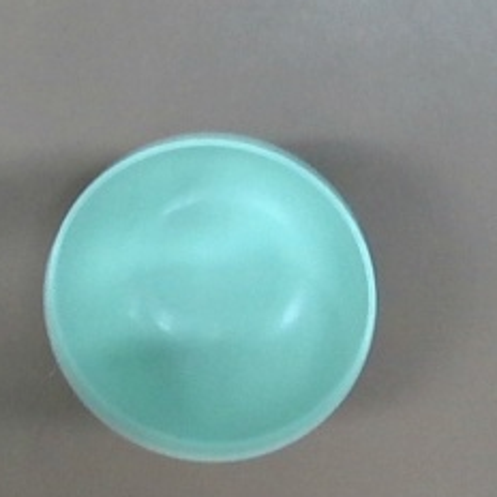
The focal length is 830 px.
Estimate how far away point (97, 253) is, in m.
0.356
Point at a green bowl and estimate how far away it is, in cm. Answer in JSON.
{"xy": [213, 294], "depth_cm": 37.1}
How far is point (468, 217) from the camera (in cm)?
37.2
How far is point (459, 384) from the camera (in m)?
0.385
